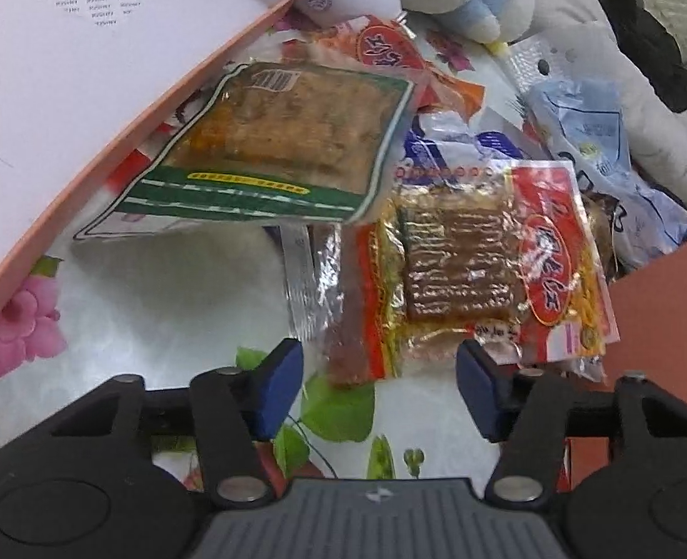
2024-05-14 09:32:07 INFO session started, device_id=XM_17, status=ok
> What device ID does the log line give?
XM_17
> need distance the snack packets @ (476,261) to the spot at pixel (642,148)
52.8 cm
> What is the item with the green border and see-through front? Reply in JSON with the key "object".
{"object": "packaged snack"}
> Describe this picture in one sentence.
A dark gripper with two blue-padded fingers is held over a flower-patterned surface where several packaged snacks and other wrapped items are piled up.
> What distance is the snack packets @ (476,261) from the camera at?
21.2 cm
